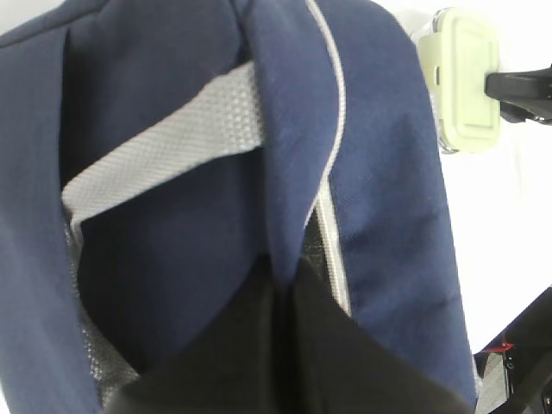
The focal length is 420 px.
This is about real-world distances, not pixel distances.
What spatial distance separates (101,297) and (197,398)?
0.101 meters

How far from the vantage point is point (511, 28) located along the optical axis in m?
0.578

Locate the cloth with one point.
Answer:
(285, 172)

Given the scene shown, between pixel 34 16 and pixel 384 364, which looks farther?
pixel 34 16

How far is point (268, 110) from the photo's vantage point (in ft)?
0.320

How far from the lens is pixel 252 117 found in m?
0.099

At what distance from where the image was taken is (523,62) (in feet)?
1.937

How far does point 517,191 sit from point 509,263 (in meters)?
0.098

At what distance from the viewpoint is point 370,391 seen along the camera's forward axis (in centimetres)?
5.8

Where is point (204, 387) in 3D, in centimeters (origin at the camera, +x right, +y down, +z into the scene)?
(-1.0, 2.7, 5.8)

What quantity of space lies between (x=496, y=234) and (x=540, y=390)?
21.1 centimetres

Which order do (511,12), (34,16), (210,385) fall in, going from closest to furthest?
(210,385) → (34,16) → (511,12)

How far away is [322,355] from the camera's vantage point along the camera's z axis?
70 millimetres

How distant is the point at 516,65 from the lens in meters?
0.581

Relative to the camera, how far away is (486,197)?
537 millimetres

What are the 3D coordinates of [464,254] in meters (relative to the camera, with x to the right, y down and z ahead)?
(0.224, 0.073, 0.508)

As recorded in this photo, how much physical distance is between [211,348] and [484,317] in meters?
0.541

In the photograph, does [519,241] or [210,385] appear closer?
[210,385]
